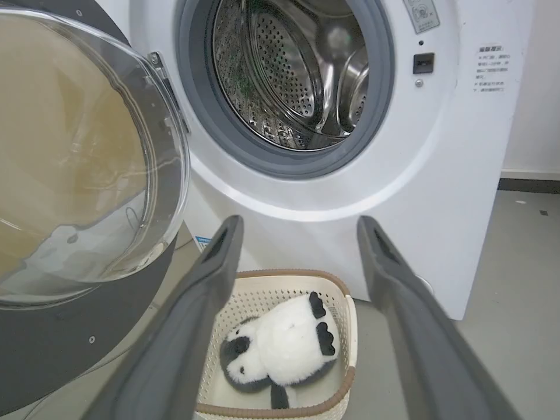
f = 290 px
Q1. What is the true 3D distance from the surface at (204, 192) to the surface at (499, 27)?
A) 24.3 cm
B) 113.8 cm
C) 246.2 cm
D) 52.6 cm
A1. D)

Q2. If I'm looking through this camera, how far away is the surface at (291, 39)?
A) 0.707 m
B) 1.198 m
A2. A)

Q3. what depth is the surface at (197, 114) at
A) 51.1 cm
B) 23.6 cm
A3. A)

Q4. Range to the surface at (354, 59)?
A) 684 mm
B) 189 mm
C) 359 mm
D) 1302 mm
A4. A)

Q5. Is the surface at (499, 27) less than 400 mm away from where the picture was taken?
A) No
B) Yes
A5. B)

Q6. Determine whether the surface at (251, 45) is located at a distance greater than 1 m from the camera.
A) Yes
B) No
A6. B)

